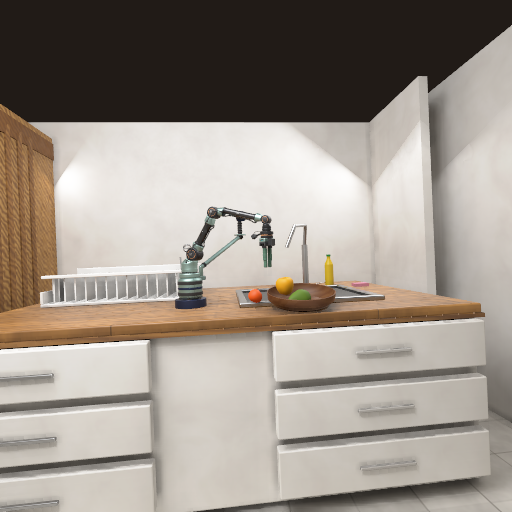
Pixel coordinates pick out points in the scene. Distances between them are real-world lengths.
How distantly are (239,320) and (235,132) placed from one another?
218.6 cm

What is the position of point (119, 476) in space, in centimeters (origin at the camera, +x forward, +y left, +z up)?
(126.6, 56.1, -90.6)

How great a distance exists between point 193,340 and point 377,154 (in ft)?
8.346

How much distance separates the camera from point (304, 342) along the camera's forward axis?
1342 millimetres

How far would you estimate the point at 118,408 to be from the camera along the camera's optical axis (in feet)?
4.162

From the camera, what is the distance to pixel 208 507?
1.379 meters

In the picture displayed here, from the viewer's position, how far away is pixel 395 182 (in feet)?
8.783

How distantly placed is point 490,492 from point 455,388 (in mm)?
535

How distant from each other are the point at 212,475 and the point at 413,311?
1187mm

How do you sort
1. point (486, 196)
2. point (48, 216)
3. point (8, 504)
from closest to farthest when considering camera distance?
1. point (8, 504)
2. point (486, 196)
3. point (48, 216)

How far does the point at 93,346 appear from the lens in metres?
1.262

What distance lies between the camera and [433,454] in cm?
139.7

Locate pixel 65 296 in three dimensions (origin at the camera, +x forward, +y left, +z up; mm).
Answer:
(1960, 1212, -258)

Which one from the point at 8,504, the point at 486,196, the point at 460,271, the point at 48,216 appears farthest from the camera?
the point at 48,216

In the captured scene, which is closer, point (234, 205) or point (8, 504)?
point (8, 504)

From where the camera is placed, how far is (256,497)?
4.591 feet

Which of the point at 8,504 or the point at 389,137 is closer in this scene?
the point at 8,504

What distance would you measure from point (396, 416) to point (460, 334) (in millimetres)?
474

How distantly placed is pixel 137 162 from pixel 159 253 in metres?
0.877

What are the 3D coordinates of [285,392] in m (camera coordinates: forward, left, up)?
(1.346, -0.129, -0.597)

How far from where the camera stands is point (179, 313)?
5.056 ft

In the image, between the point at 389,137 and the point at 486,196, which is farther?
the point at 389,137

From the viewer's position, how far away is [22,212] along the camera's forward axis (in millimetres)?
2347
